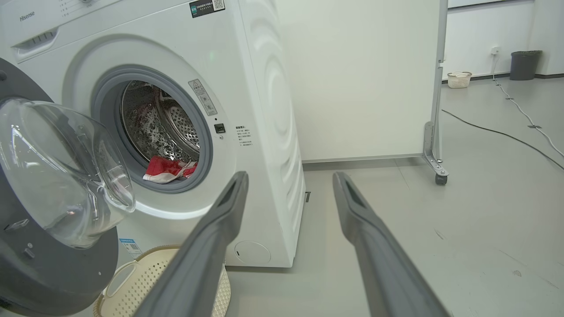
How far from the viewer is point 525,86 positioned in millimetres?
2152

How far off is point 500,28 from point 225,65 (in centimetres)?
347.7

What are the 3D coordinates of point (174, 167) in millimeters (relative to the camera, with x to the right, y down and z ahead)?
(-340, -20, 692)

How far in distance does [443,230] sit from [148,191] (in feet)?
3.205

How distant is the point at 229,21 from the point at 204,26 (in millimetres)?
49

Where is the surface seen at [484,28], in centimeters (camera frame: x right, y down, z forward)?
(227.7, -163.9, 234.1)

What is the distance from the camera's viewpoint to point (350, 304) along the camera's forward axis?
1.901 ft

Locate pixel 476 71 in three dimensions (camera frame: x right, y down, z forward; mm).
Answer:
(2361, -1238, 2561)

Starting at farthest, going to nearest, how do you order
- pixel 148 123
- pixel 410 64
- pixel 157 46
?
pixel 410 64, pixel 148 123, pixel 157 46

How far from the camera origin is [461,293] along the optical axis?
21.66 inches

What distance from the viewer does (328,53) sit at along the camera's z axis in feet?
3.066

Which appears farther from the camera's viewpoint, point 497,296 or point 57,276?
point 497,296

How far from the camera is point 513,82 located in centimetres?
234.1

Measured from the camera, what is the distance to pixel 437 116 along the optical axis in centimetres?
100.0

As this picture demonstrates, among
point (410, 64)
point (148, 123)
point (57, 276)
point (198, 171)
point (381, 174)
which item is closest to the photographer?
point (57, 276)

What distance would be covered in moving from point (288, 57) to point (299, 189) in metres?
0.585

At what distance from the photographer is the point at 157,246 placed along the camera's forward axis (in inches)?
28.91

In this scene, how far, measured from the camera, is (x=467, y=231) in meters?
0.726

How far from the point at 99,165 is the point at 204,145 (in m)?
0.209

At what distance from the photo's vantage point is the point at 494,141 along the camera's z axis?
126.0 cm

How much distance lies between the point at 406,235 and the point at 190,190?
730 mm

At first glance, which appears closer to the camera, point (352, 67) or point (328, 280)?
point (328, 280)

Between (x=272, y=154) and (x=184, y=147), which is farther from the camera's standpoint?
(x=184, y=147)
